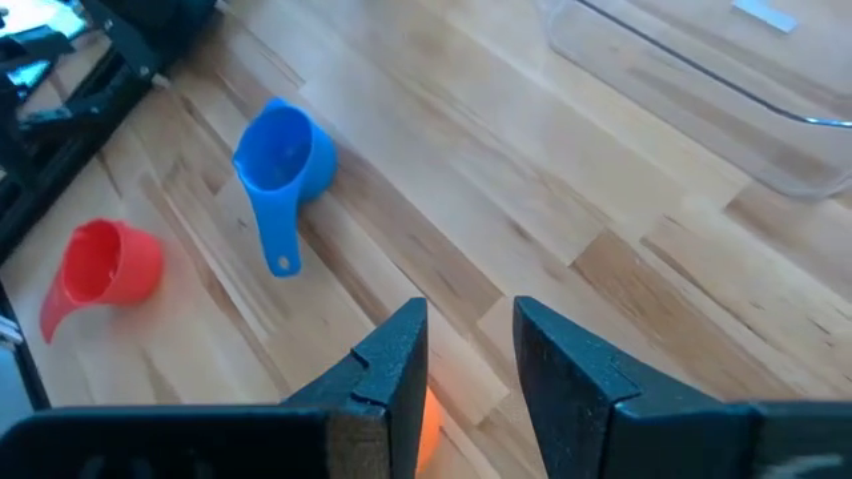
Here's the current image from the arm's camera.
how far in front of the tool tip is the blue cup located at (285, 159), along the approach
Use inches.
12 inches
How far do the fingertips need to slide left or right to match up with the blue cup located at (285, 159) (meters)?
left 0.15 meters
